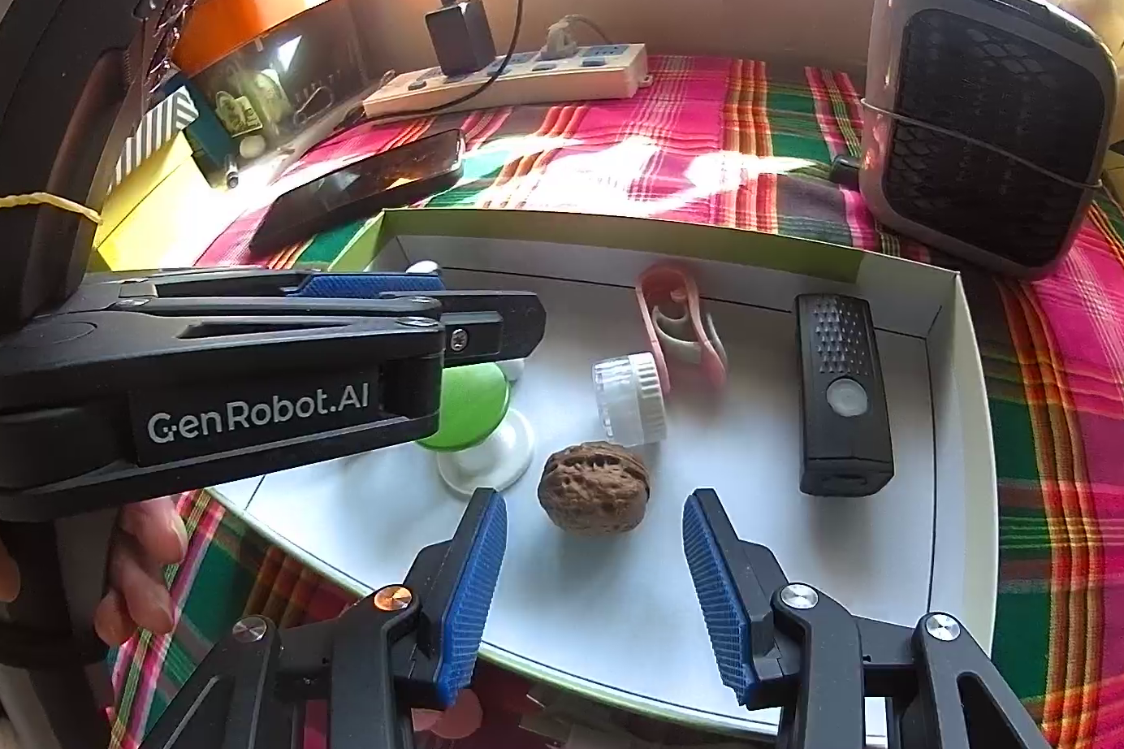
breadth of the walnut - 1.2 in
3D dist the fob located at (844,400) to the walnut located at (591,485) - 3.0 in
